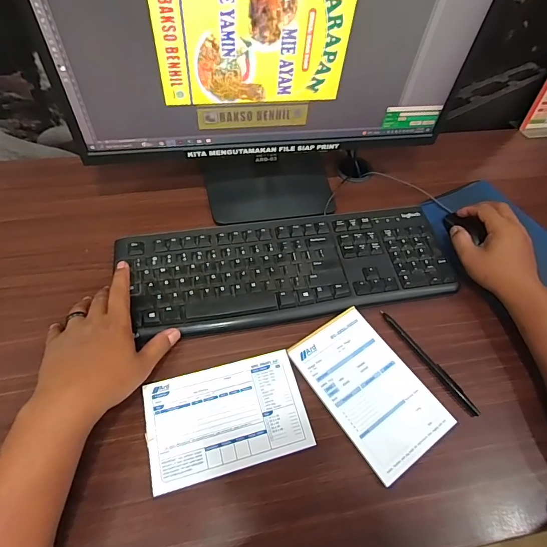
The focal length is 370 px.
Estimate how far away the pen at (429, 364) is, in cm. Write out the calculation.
Opposite edges: (384, 312), (478, 416)
Actual size across the view ≈ 16.6 cm
Apparent size = √((478 - 384)² + (416 - 312)²) = 140 px
Depth = focal length · actual size / apparent size = 370 · 16.6 / 140 = 43.9 cm
